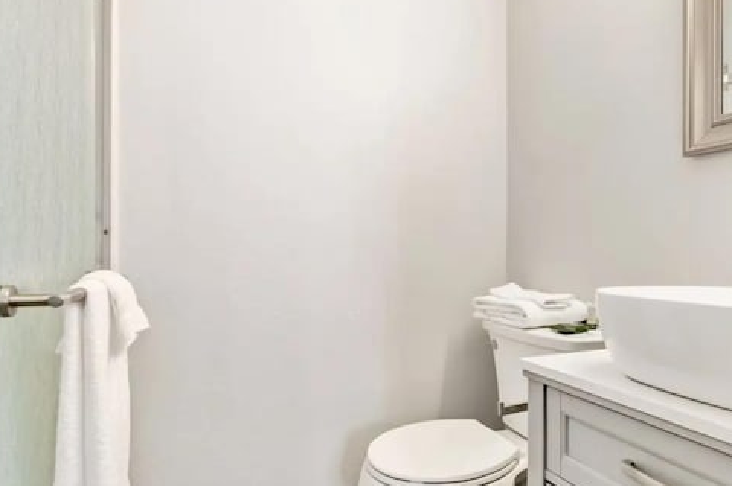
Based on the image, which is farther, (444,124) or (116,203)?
(444,124)

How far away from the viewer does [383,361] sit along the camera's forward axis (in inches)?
64.3

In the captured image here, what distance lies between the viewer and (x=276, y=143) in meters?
1.52

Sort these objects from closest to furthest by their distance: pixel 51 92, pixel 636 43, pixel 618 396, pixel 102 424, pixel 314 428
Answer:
pixel 618 396 < pixel 102 424 < pixel 51 92 < pixel 636 43 < pixel 314 428

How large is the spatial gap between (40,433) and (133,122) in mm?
821

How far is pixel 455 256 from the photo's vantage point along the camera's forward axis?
68.2 inches

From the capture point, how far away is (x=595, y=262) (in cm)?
138

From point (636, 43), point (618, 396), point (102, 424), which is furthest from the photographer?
point (636, 43)

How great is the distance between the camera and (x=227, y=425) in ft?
4.77

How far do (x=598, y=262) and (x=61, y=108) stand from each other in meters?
1.42

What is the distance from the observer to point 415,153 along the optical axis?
169 cm

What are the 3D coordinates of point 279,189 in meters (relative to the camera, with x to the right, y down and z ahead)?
(-0.27, -0.17, 1.52)

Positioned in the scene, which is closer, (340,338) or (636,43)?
(636,43)

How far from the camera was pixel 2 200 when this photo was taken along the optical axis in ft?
2.59

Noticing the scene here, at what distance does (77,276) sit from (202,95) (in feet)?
2.03

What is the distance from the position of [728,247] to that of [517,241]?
2.50 ft

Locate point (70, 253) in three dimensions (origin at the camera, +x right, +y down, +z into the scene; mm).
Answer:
(-665, 26, 1126)

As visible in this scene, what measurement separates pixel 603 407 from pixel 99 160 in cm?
134

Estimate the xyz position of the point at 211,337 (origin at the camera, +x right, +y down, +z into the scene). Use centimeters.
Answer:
(-46, 28, 145)

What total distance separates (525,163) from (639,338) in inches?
44.8

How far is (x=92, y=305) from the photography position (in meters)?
0.91

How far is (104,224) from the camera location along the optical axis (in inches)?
52.9

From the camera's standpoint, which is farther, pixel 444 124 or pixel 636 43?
pixel 444 124
